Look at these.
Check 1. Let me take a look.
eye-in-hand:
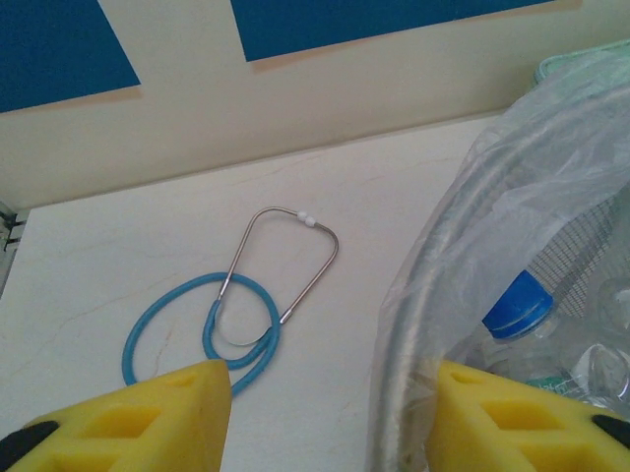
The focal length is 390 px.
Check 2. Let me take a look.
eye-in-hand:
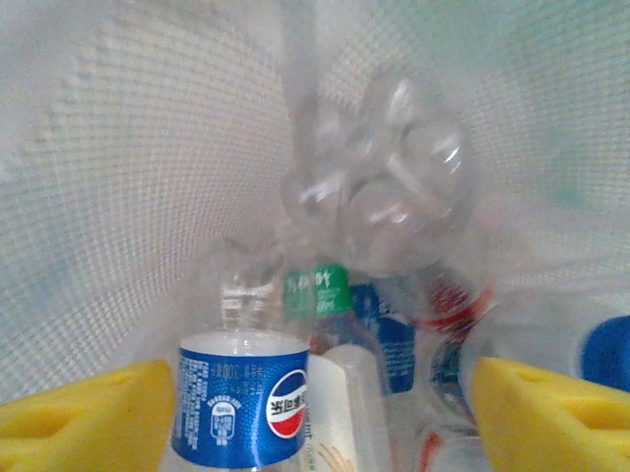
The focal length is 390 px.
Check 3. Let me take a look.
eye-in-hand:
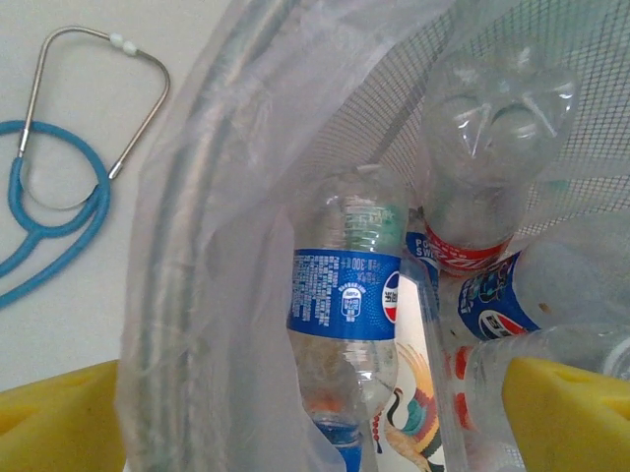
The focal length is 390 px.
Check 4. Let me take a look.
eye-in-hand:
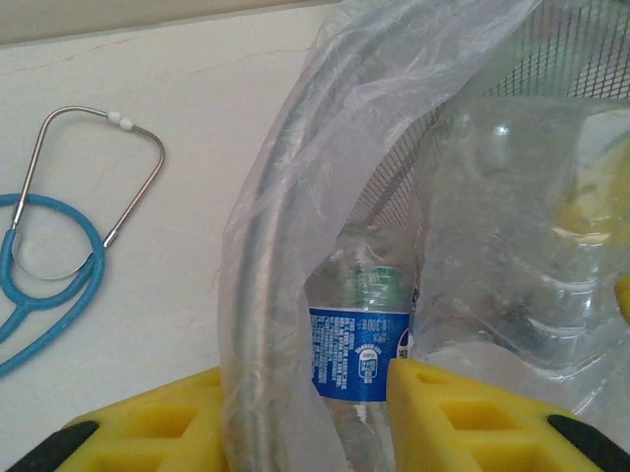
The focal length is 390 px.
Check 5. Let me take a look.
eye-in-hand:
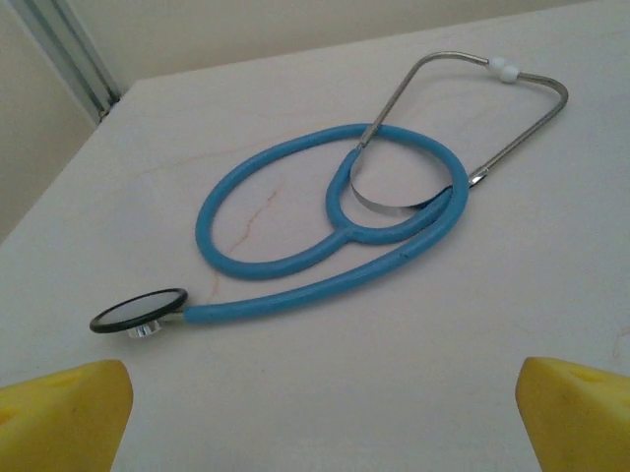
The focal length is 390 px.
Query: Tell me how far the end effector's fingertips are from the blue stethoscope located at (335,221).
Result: 5.1 inches
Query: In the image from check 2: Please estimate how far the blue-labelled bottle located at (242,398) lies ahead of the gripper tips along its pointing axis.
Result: 1.5 inches
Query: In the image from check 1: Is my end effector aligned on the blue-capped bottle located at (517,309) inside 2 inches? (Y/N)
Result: N
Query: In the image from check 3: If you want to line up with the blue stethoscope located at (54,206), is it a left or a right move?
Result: left
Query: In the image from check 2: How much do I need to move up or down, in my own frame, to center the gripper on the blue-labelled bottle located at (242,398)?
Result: 2.0 inches down
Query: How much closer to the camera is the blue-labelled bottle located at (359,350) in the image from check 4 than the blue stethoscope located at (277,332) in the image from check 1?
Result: 7.4 inches
